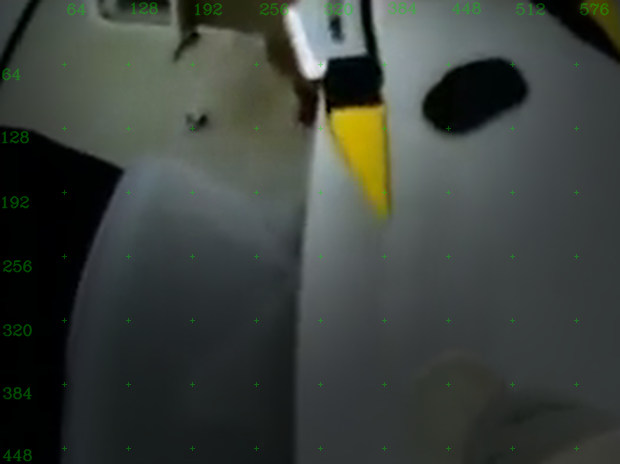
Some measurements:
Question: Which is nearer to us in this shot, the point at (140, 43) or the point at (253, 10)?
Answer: the point at (253, 10)

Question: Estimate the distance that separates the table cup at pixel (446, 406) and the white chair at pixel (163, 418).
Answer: 22.4 cm

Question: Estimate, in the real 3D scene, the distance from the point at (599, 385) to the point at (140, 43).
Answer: 173.4 cm

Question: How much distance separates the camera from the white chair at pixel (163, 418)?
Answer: 35.3 cm

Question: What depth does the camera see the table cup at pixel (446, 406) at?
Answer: 36.9 cm

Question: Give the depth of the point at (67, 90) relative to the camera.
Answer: 164.2 cm

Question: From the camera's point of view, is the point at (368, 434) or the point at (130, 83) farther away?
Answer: the point at (130, 83)

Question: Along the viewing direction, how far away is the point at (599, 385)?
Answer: 34.1 cm

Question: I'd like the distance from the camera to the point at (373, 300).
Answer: 40.9 cm

